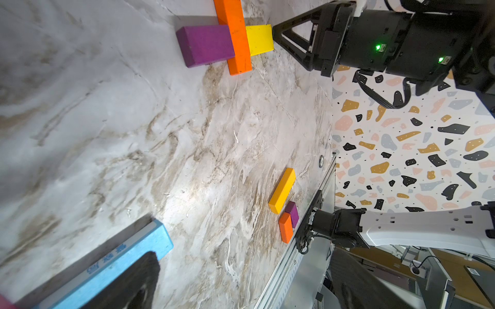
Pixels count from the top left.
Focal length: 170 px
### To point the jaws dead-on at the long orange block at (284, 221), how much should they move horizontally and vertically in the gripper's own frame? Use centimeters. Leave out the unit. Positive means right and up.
+8.5, -18.6

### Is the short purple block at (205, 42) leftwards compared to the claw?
Yes

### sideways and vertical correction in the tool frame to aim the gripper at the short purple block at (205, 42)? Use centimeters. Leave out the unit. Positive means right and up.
-3.7, +10.7

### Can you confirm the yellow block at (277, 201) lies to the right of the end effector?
Yes

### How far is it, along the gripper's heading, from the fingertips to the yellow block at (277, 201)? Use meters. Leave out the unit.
0.193

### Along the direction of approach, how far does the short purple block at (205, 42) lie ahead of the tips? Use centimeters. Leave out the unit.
13.4

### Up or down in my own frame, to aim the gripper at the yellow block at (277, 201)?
down

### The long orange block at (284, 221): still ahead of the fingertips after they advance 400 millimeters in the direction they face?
No

